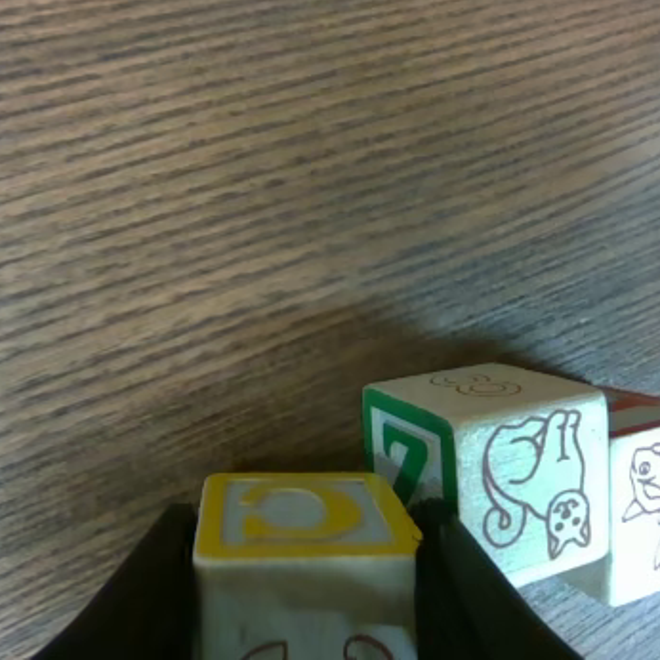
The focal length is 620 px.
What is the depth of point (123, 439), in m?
0.10
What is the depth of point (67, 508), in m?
0.10
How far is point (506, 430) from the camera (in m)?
0.09
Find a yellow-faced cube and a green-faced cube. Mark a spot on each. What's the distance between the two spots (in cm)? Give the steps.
Yellow-faced cube: at (304, 554), depth ≈ 7.6 cm
Green-faced cube: at (487, 432), depth ≈ 9.3 cm
Offset across the image ≈ 3.0 cm
Depth offset = 9.3 − 7.6 = 1.7 cm
Distance = √(offset across the image² + depth offset²) = √(3.0² + 1.7²) = 3.4 cm
